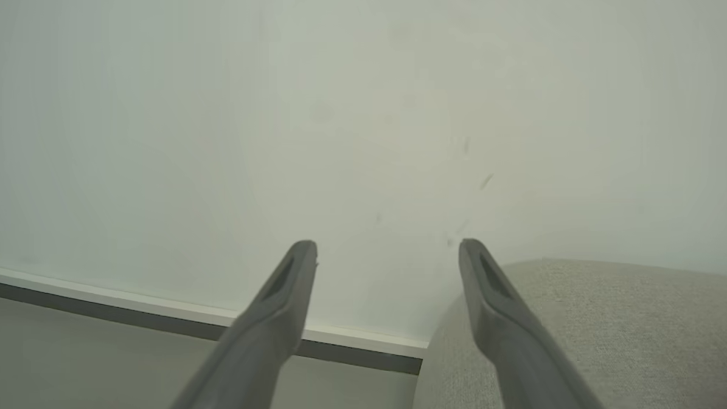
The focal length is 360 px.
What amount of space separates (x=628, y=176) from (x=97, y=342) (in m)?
0.809

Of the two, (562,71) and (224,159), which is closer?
(562,71)

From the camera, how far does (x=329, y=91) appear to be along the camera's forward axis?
0.421 metres

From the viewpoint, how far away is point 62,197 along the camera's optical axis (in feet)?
1.880

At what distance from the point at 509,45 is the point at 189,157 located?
0.405m

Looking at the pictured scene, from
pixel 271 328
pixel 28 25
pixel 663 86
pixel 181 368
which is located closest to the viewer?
pixel 271 328

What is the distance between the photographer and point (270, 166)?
0.474 meters

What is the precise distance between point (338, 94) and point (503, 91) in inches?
7.02

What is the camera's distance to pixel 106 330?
2.065ft

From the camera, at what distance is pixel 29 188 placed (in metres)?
0.582

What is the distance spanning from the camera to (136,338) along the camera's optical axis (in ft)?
2.027

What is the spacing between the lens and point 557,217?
1.352 ft

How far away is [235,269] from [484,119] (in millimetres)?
407

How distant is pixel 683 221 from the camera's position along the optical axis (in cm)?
37.6

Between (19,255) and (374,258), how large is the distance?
62.7 cm

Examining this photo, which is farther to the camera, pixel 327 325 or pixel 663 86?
pixel 327 325

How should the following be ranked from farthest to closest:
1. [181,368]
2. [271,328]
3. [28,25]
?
1. [181,368]
2. [28,25]
3. [271,328]

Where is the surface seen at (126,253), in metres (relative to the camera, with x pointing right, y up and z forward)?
(-0.370, -0.078, 0.591)

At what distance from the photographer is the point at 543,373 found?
0.063 meters

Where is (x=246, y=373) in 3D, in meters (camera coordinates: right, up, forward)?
(-0.023, -0.033, 0.069)

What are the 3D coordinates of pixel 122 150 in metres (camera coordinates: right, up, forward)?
(-0.319, 0.070, 0.515)

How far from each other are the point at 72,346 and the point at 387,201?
1.869ft

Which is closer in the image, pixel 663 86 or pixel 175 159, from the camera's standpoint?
pixel 663 86
